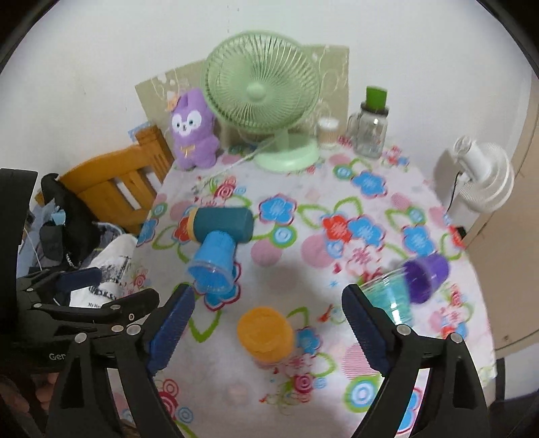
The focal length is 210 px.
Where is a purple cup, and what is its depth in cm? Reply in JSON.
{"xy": [425, 274], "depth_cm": 21.3}
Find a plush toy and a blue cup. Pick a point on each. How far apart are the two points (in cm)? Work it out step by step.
Plush toy: pixel (191, 120), depth ~ 45.3 cm
Blue cup: pixel (210, 267), depth ~ 26.9 cm
Difference in the image plane ~ 35.0 cm
Depth difference = 45.3 - 26.9 = 18.4 cm
Total distance = sqrt(difference in the image plane**2 + depth difference**2) = sqrt(35.0**2 + 18.4**2) = 39.5 cm
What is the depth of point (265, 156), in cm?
50.4
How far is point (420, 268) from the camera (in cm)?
22.3
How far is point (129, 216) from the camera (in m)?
0.782
